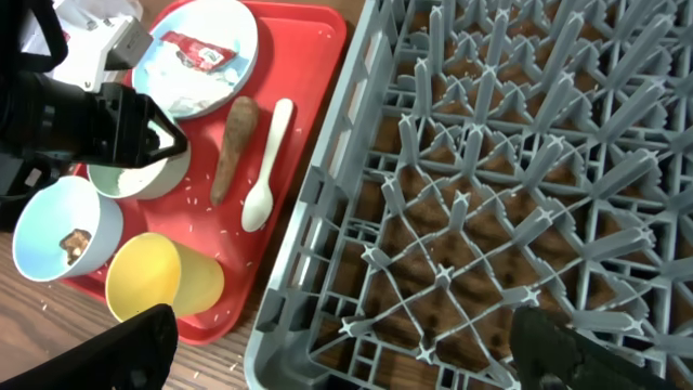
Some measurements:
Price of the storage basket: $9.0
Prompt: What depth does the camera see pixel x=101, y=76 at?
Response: 297 mm

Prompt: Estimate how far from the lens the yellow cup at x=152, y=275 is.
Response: 333 mm

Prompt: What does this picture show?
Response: A red tray holding cups, a plate and a white spoon sits beside a grey plastic rack with upright prongs on a wooden surface, with black gripper parts at the edges.

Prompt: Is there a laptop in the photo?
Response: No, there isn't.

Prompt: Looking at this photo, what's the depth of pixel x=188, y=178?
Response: 416 mm

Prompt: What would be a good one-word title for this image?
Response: Tableware

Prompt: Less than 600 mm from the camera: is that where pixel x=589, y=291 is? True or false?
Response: True

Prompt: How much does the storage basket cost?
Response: $9.0

